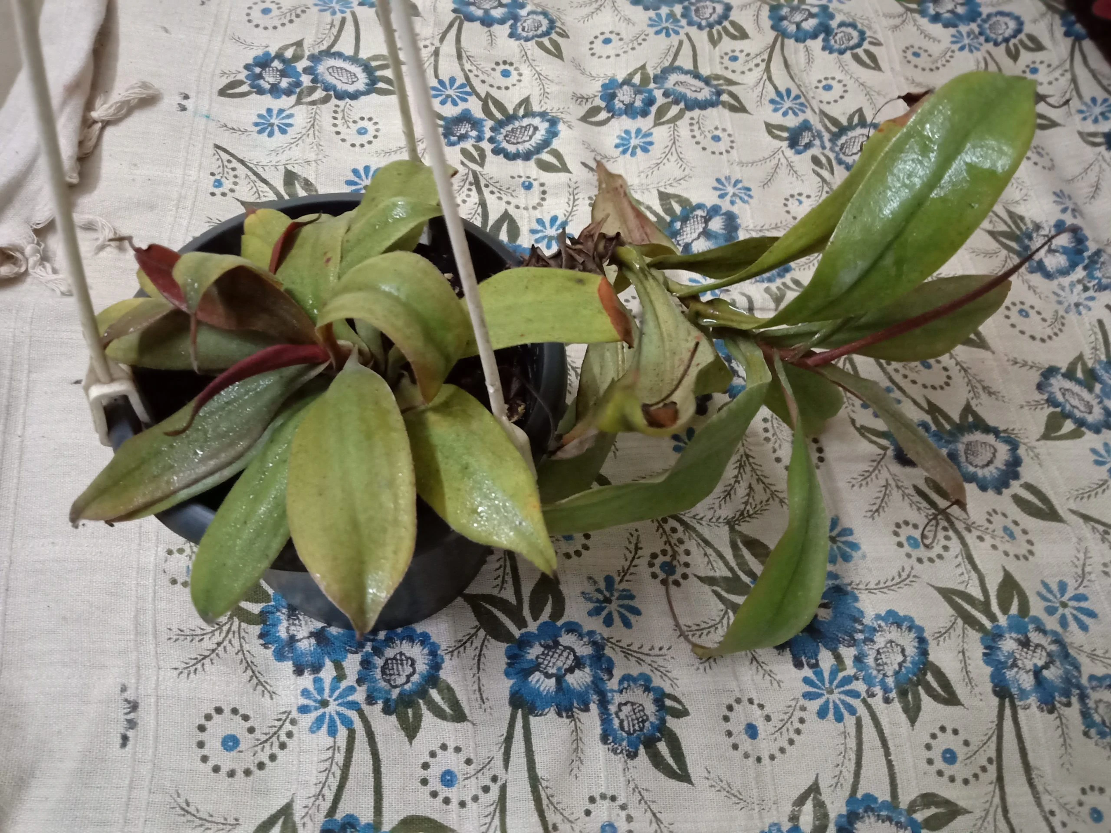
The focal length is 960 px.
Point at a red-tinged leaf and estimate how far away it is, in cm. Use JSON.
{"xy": [253, 369], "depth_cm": 31.9}
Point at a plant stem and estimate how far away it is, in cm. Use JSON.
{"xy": [925, 314], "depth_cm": 35.8}
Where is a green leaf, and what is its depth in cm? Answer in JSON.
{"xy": [786, 566], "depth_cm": 36.3}
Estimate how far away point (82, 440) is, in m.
0.449
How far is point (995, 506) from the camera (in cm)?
47.7
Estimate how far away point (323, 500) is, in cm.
30.0
